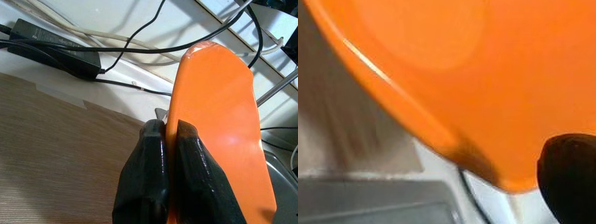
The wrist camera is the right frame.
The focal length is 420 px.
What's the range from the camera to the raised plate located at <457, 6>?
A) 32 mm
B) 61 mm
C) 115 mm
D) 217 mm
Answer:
D
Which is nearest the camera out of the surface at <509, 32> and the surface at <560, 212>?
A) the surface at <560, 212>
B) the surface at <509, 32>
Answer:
A
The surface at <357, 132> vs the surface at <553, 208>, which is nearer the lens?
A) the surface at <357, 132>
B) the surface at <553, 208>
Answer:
B
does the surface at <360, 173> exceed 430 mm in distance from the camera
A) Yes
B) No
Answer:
B
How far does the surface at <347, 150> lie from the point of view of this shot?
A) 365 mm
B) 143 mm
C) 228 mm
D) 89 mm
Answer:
C
